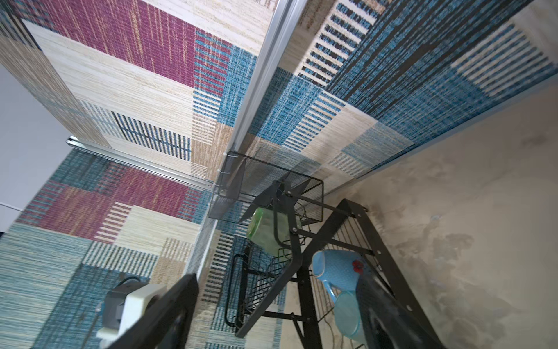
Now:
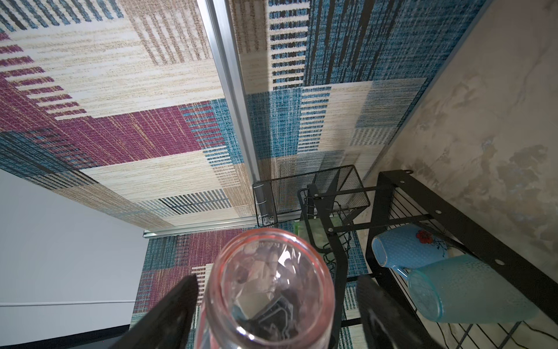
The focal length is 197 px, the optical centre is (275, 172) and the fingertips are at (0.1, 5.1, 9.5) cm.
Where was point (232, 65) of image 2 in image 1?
[286, 31]
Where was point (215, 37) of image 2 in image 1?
out of view
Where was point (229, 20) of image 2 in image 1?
out of view
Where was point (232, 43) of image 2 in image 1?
[300, 12]
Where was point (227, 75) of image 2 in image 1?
[274, 37]
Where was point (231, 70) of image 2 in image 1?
[281, 35]
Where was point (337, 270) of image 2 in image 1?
[289, 266]
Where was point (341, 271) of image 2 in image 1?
[291, 268]
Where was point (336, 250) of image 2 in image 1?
[294, 249]
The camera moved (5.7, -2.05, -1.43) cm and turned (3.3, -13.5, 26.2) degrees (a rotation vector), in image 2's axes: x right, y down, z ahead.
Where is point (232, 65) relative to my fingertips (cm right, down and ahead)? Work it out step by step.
Match in image 1: (286, 31)
Lens distortion: small, but non-square pixels can throw off triangulation
Depth: about 26.9 cm
Right of the camera: about -6.0 cm
Down from the camera: about -13.8 cm
Offset = (right, down, depth) - fingertips = (-6.0, -13.8, 26.9) - (0.1, 5.1, 9.5) = (-6.1, -18.9, 17.4) cm
Between the fingers? no
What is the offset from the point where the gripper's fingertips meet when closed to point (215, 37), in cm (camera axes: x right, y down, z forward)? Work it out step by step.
Match in image 1: out of view, so can't triangulate
Depth: about 23.1 cm
Right of the camera: about -7.1 cm
Down from the camera: about -14.9 cm
Offset = (right, down, depth) - fingertips = (-7.1, -14.9, 23.1) - (0.1, 5.1, 9.5) = (-7.2, -20.0, 13.6) cm
Between the fingers? no
